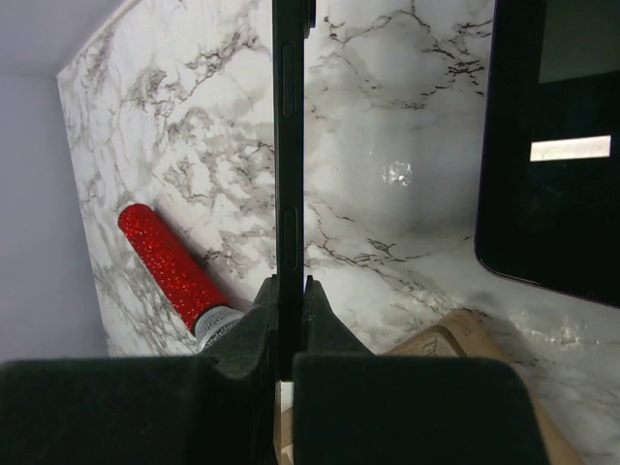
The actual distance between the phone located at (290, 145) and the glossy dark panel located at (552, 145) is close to 3.7 inches.
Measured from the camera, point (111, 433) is 1.2 inches away.
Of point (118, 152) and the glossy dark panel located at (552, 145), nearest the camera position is the glossy dark panel located at (552, 145).
